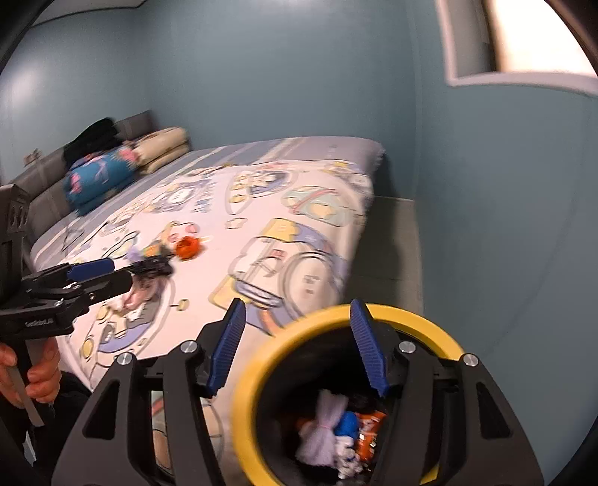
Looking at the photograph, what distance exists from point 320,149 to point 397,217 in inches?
26.96

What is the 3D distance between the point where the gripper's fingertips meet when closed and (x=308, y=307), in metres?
0.25

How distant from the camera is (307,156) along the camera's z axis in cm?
112.9

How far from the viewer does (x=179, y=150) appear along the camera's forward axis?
1.85m

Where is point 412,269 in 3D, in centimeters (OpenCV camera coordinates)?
(56.8, 13.2, 104.6)

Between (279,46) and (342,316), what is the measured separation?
1829 millimetres

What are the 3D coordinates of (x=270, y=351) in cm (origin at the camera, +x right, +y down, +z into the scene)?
(-3.3, 12.6, 24.6)

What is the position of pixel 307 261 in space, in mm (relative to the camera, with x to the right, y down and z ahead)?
(16, 35, 424)

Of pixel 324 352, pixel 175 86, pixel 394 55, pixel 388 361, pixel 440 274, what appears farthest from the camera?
pixel 175 86

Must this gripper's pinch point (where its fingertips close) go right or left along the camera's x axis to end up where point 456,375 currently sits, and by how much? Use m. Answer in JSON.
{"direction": "right", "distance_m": 0.060}

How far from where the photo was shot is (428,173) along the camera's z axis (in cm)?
103.1

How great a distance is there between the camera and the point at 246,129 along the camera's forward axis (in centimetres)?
175.0

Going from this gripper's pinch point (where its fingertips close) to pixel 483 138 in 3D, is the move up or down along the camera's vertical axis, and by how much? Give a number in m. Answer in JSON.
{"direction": "up", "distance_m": 0.268}

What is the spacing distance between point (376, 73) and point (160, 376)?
5.612 ft

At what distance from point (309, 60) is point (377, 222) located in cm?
125.0

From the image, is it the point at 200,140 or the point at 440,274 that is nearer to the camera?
the point at 440,274

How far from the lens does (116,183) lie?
1290mm

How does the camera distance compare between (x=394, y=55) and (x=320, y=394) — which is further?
(x=394, y=55)

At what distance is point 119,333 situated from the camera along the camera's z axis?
0.30 m

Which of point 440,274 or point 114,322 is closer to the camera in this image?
point 114,322

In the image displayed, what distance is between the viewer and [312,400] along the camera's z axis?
0.34 metres

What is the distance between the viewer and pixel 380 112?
1.33 metres

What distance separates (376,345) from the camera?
0.271ft

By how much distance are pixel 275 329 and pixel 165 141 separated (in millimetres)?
2060

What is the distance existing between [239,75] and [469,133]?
69.09 inches

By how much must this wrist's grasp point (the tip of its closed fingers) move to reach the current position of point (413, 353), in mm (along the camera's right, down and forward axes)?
(43, 6, -57)

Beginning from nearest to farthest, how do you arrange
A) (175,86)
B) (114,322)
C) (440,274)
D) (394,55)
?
(114,322), (440,274), (394,55), (175,86)
